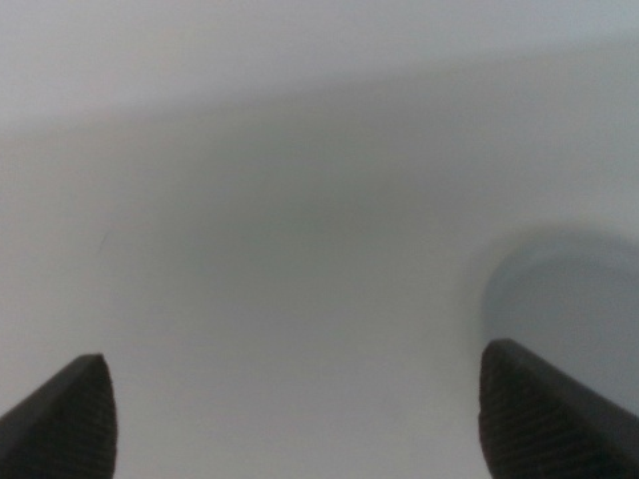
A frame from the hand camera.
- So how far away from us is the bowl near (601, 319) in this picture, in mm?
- 484 mm
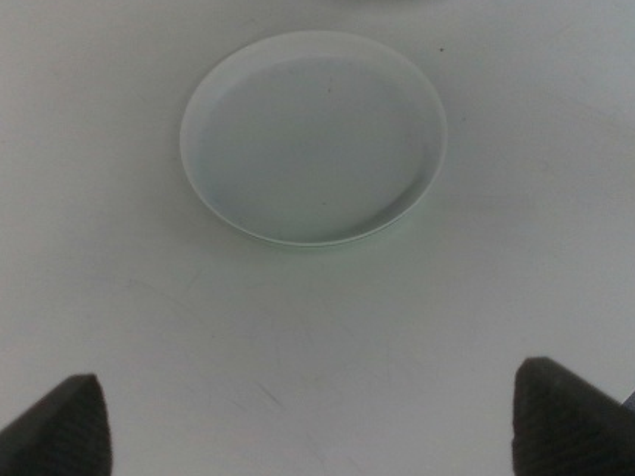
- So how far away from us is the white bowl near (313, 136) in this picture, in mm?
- 501 mm
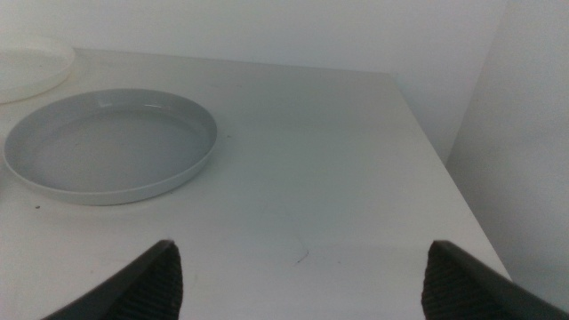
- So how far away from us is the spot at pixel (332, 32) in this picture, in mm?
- 595 mm
